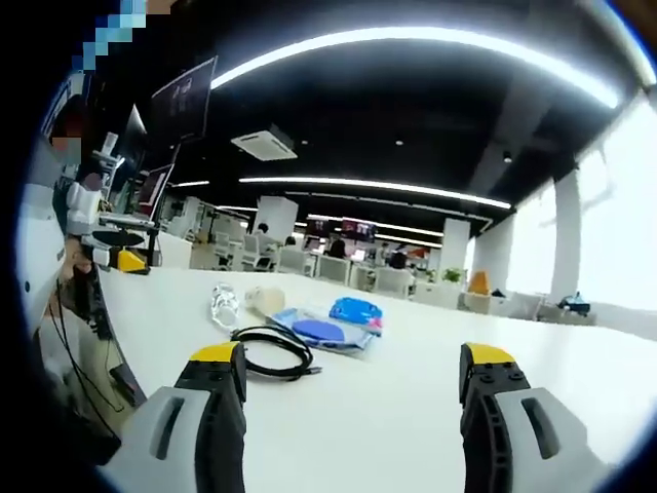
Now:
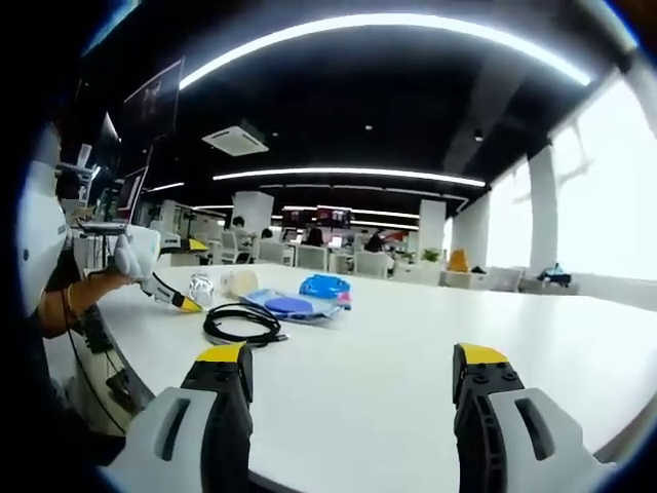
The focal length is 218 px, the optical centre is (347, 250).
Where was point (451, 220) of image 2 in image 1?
[474, 240]
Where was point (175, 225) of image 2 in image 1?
[197, 222]
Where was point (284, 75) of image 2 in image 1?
[317, 83]
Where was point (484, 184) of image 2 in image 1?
[509, 206]
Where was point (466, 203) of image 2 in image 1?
[490, 224]
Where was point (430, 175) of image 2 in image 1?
[456, 193]
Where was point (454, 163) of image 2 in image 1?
[480, 183]
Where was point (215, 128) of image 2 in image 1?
[244, 131]
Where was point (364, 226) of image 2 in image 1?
[387, 240]
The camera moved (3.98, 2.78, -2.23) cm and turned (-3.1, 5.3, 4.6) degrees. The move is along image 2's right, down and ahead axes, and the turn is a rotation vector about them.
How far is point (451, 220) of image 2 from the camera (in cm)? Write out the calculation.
Match in image 1: (474, 240)
Lens distortion: too large to triangulate
Estimated depth ≈ 530.0 cm
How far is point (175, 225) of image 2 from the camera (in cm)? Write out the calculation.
Match in image 1: (197, 222)
Lens distortion: too large to triangulate
Estimated depth ≈ 433.5 cm
